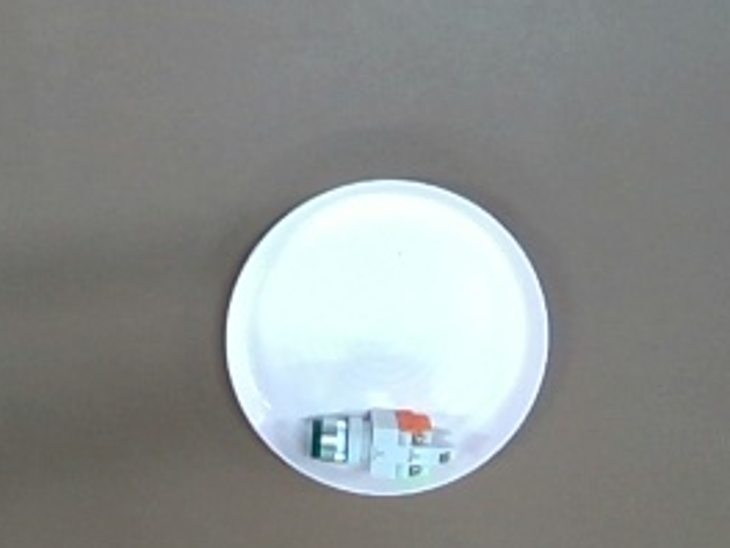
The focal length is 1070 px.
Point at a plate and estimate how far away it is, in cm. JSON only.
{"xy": [385, 294], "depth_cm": 62.6}
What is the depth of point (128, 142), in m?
0.619
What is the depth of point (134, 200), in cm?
62.3
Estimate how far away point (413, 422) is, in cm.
62.2
